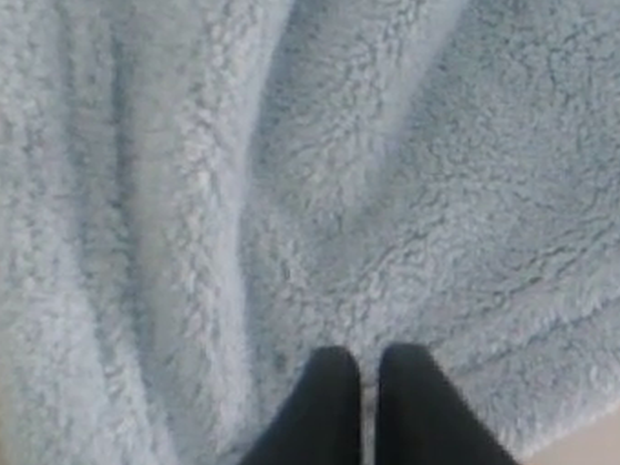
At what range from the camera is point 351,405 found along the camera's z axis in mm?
98

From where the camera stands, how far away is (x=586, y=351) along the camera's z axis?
163 mm

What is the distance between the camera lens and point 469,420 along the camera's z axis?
94mm

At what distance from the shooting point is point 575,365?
6.41 inches

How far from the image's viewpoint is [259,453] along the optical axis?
88mm

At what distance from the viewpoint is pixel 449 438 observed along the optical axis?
89 millimetres
